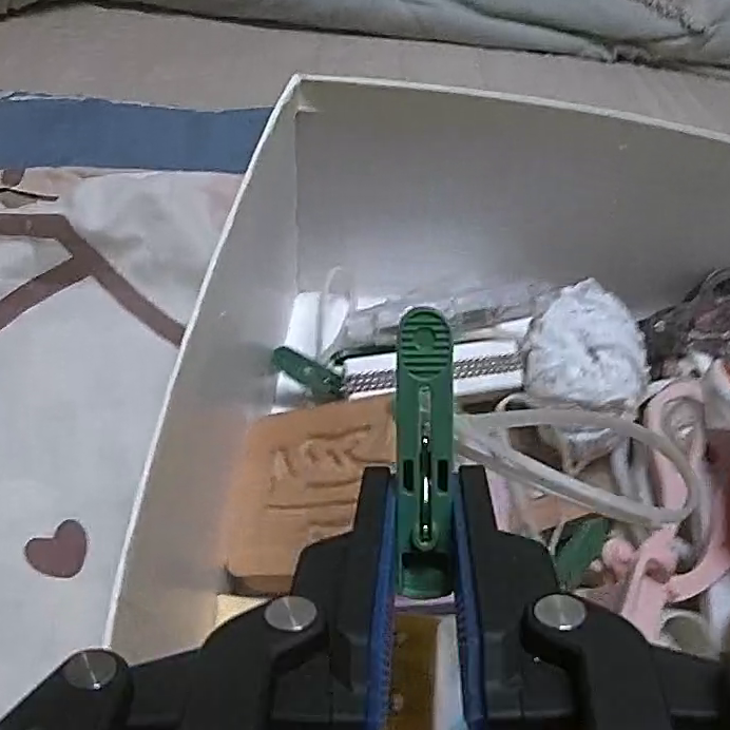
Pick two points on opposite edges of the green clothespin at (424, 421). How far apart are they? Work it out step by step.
Physical size ≈ 5.3 cm
Opposite edges: (424, 307), (424, 600)
Size in the image = 600 − 307 = 293 px
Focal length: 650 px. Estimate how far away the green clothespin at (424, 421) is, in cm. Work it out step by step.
Depth = focal length × physical size ÷ size in the image = 650 × 5.3 ÷ 293 = 11.8 cm
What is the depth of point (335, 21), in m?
0.52
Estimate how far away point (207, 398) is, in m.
0.16
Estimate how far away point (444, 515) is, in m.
0.11
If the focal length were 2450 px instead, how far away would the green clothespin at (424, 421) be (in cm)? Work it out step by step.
Depth = focal length × physical size ÷ size in the image = 2450 × 5.3 ÷ 293 = 44.3 cm
